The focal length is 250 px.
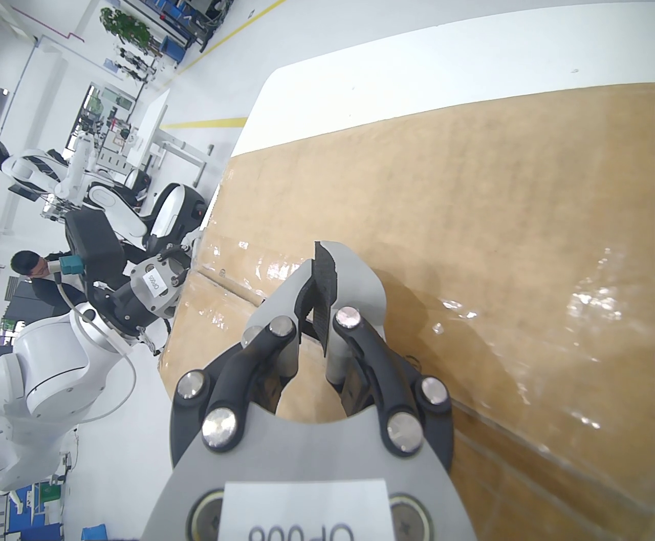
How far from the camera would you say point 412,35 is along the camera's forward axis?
1.109 ft

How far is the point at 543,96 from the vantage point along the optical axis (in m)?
0.077

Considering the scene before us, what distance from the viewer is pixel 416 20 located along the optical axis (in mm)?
1147

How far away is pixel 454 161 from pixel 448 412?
8.8 cm

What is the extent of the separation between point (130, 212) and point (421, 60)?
7.001ft

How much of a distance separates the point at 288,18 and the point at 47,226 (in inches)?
186.84

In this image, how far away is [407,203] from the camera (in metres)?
0.105

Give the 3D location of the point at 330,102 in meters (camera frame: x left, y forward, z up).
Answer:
(-0.023, 0.433, 0.282)

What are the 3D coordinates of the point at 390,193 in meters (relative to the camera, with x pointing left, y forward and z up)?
(-0.033, 0.112, 0.030)

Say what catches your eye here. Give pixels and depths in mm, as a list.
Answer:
- box (486, 231): 81 mm

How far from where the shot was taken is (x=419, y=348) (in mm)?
89

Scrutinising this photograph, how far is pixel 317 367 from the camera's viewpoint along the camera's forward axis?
11.9 cm

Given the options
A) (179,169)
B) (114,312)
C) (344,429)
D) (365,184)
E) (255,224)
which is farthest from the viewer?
(179,169)

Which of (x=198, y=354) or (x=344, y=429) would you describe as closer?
(x=344, y=429)

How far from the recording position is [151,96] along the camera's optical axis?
4922 millimetres

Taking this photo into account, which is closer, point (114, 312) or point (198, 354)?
point (198, 354)

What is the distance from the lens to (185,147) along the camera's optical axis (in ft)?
5.803

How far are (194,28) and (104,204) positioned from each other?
412.8 centimetres
